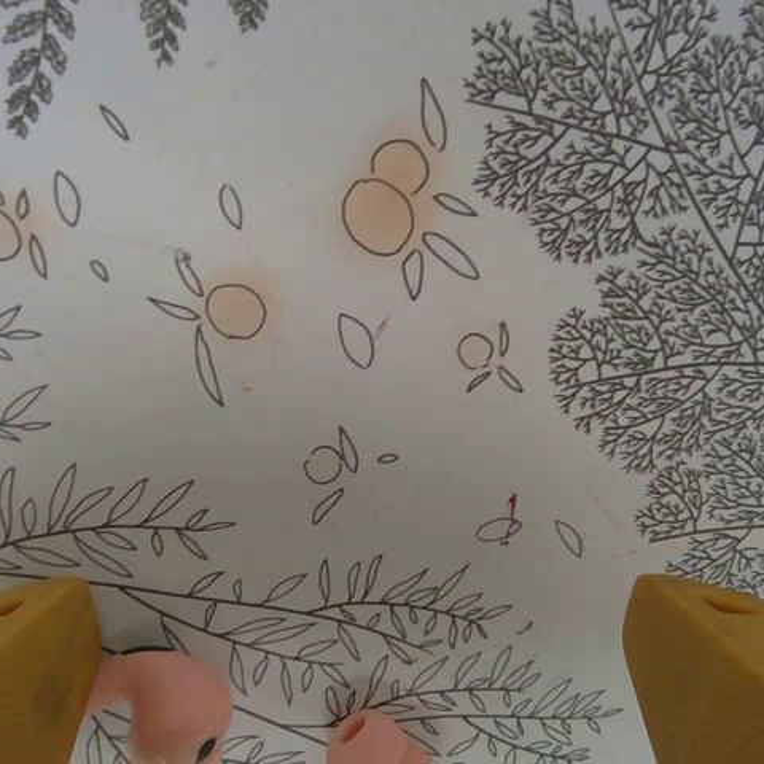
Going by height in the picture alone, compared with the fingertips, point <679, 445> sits higher.
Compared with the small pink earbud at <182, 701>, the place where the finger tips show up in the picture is higher.
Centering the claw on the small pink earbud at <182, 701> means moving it 0.03 m left and 0.01 m down.
